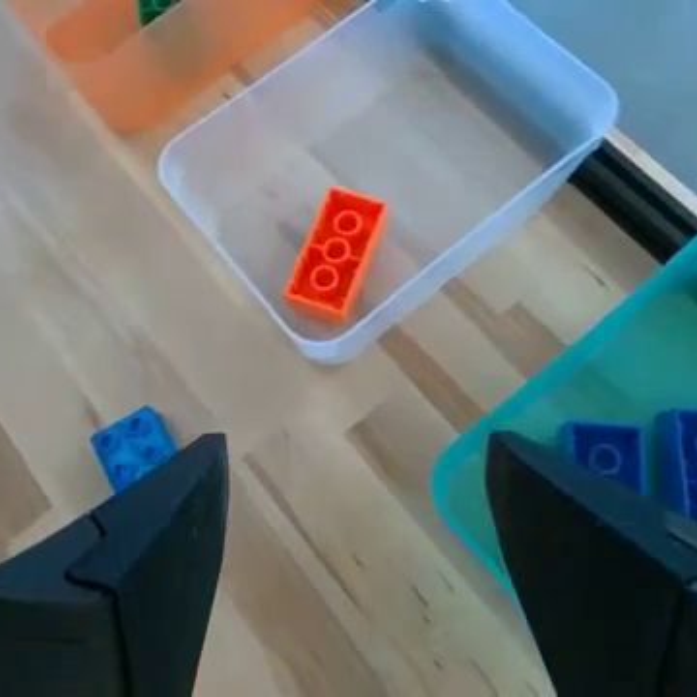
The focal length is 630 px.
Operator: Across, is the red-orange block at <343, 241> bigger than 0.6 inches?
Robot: yes
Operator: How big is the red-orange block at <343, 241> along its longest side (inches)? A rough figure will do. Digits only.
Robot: 3
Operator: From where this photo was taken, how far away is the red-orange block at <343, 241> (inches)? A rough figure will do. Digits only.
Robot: 13
